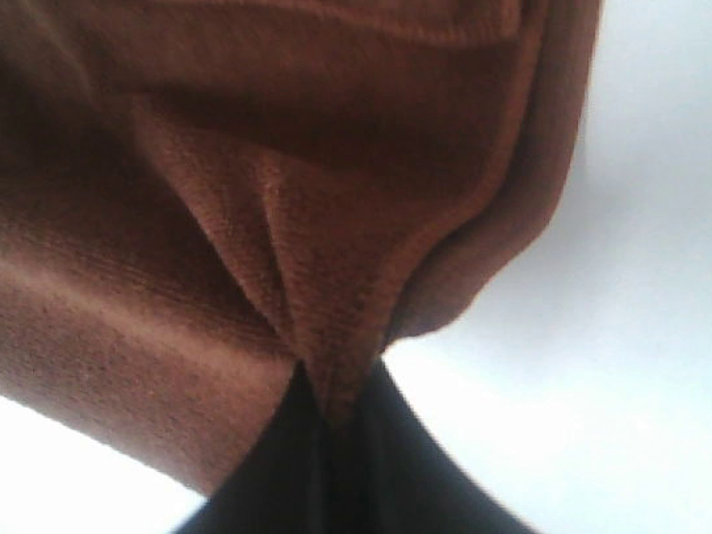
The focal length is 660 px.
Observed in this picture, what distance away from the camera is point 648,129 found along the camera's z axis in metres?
0.15

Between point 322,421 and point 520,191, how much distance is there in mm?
83

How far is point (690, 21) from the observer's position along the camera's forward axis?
135 millimetres

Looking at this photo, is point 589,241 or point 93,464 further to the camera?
point 93,464

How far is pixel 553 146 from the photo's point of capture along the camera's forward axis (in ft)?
0.49

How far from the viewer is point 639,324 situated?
0.540 feet

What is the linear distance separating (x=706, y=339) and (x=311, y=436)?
113mm

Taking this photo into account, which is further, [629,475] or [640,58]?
[629,475]

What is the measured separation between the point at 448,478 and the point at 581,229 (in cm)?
9.7

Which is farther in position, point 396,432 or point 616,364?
point 616,364

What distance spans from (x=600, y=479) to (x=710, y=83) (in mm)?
107

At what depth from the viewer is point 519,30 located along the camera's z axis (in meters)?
0.14

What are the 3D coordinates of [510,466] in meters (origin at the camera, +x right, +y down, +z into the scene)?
(0.044, 0.057, 0.195)

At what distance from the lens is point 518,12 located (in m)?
0.14

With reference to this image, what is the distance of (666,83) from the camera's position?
141 millimetres

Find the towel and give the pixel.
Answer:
(242,169)

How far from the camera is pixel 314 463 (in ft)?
0.28

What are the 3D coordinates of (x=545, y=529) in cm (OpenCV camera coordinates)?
(5.5, 7.6, 19.9)
